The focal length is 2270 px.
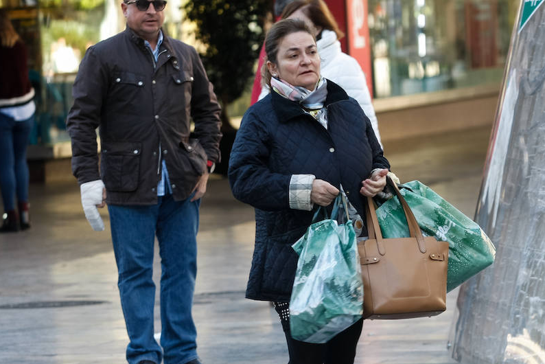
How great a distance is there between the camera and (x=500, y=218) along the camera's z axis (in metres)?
9.91

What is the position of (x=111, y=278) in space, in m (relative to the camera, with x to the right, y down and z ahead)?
(-1.17, 0.70, 16.50)

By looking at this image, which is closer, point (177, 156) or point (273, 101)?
point (273, 101)

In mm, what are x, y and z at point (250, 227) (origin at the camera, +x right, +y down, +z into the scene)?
(-196, 414, 20611)

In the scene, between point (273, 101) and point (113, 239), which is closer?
point (273, 101)

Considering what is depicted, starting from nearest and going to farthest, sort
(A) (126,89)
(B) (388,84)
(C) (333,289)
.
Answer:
(C) (333,289) < (A) (126,89) < (B) (388,84)

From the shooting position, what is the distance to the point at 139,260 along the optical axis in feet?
34.9

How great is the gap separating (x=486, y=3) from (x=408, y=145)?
8.53 m

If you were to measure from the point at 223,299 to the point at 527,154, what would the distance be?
5.23 meters

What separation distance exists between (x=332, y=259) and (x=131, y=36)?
3615 mm

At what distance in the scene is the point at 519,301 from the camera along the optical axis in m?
9.60

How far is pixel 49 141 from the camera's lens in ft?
96.3

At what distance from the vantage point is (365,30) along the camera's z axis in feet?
70.8

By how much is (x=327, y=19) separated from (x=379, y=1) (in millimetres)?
25661

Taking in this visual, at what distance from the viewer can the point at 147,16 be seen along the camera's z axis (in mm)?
10583

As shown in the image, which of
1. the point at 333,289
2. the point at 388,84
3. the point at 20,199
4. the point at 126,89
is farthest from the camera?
the point at 388,84

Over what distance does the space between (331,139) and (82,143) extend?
106 inches

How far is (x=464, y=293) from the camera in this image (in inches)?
405

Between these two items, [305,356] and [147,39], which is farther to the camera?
[147,39]

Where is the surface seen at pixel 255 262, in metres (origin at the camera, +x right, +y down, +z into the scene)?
(-0.06, 0.29, 8.10)

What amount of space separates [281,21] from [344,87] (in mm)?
3036

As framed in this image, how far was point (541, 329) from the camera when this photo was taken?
9.40 meters

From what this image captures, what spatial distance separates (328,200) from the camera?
301 inches
